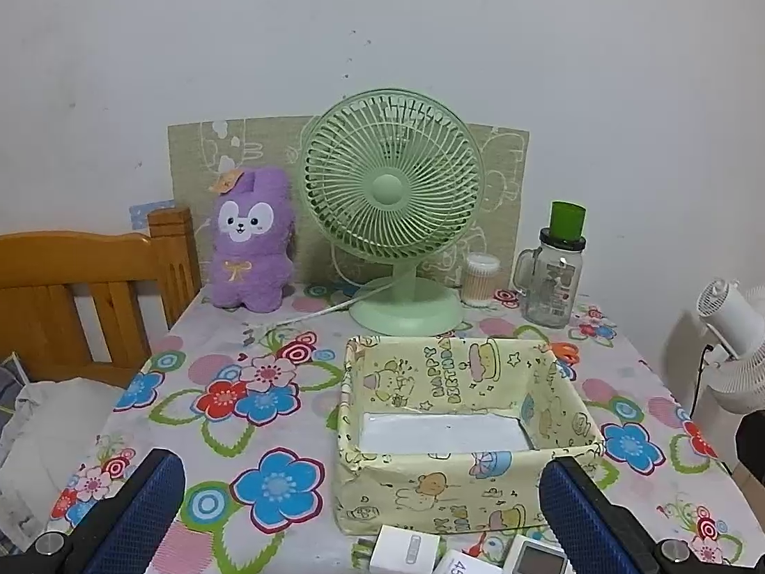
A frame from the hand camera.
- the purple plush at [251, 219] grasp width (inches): 4.6
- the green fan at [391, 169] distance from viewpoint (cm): 44.0
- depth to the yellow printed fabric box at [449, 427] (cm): 41.8
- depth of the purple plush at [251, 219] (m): 0.610
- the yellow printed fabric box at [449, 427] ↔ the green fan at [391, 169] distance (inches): 11.0
